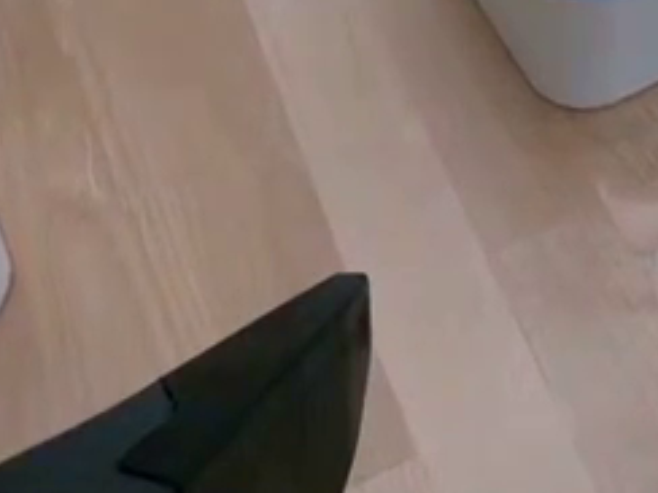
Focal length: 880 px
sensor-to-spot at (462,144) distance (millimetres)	325
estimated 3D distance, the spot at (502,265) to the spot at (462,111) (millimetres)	65
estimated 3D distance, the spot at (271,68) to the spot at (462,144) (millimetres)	85
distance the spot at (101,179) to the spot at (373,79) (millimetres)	108
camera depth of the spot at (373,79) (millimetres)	344
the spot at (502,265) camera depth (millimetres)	303
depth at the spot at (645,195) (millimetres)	301
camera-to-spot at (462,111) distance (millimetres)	330
